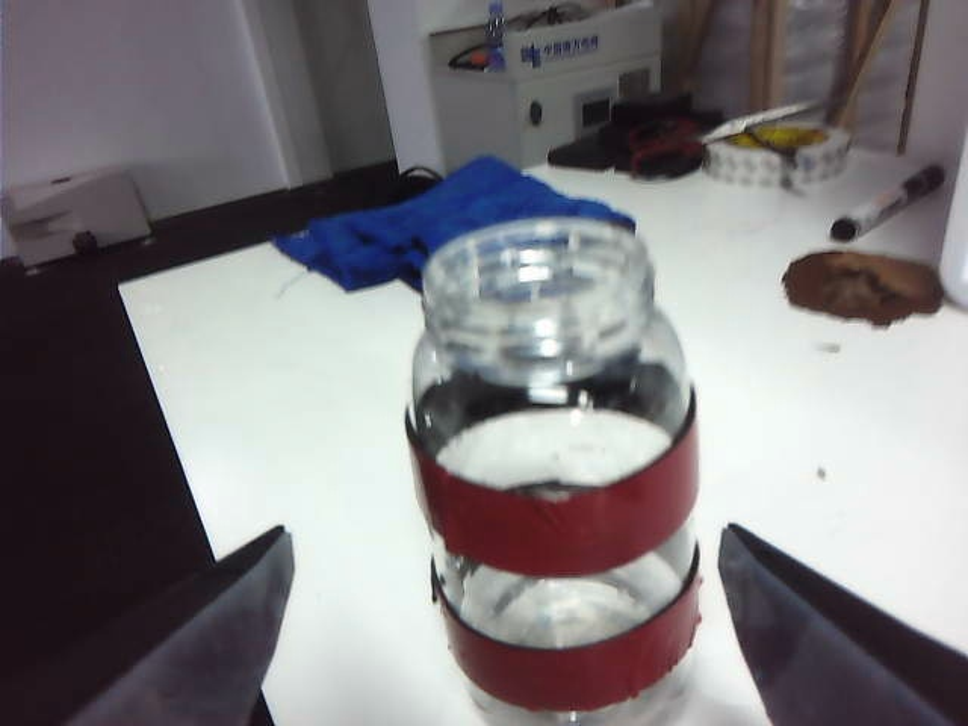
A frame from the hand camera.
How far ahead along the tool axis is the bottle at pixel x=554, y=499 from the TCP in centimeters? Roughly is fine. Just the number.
3
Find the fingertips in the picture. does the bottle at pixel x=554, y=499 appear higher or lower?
higher
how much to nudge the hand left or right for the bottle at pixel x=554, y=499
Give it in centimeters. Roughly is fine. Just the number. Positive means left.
-2
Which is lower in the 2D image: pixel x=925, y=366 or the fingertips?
the fingertips
